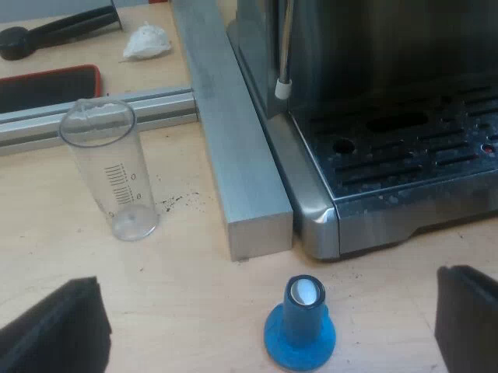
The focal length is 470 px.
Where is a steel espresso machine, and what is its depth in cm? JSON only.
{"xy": [374, 93], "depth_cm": 43.1}
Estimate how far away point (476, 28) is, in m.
0.411
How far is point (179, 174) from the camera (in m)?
0.452
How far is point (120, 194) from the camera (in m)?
0.354
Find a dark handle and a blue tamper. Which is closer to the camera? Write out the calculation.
Dark handle: pixel (54, 33), depth ≈ 60.1 cm
Blue tamper: pixel (299, 332), depth ≈ 30.2 cm
Comparison: 30.2 < 60.1
Closer to the camera: blue tamper
